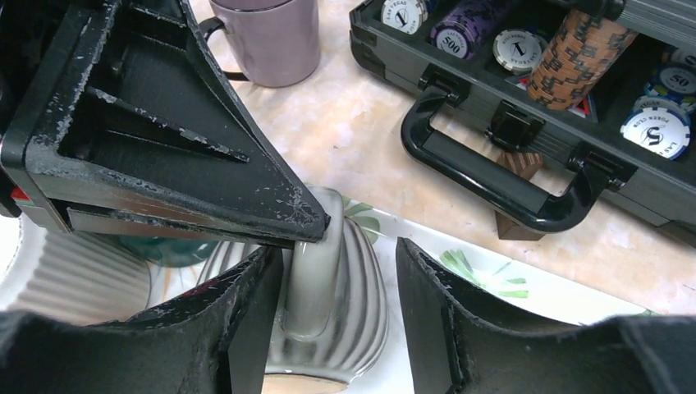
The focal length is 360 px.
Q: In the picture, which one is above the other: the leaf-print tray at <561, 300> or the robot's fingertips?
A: the robot's fingertips
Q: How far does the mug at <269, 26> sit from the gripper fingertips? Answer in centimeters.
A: 21.1
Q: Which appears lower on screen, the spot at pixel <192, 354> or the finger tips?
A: the spot at pixel <192, 354>
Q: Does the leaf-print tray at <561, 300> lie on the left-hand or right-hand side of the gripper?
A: right
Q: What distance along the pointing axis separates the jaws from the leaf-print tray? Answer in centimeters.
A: 2.1
